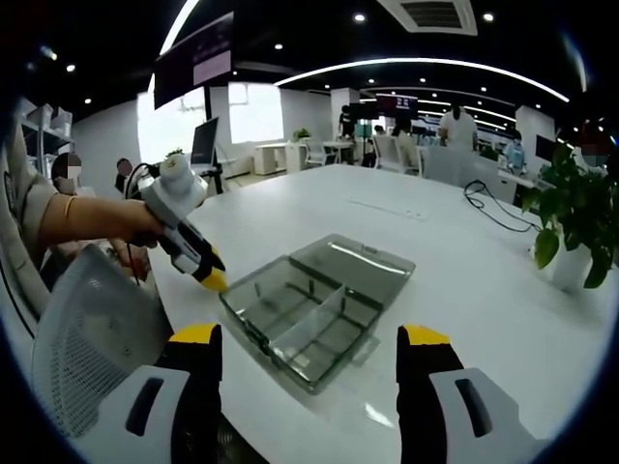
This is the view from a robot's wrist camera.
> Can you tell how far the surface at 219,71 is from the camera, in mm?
573 mm.
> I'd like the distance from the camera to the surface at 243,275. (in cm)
33.2 cm.
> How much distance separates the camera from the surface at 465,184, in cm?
84.6 cm.
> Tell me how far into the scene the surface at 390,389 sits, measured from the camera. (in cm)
15.3 cm.
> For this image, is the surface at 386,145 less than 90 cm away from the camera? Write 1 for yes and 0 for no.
0
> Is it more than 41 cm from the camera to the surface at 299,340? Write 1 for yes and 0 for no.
0
